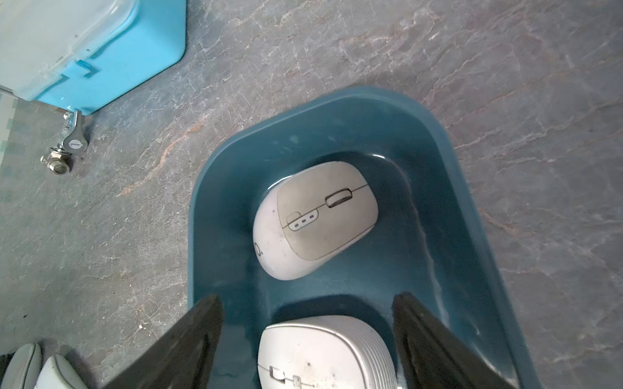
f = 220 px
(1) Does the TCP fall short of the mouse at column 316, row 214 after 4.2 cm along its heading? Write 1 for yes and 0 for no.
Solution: 1
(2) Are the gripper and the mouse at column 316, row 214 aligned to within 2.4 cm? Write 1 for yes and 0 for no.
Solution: 1
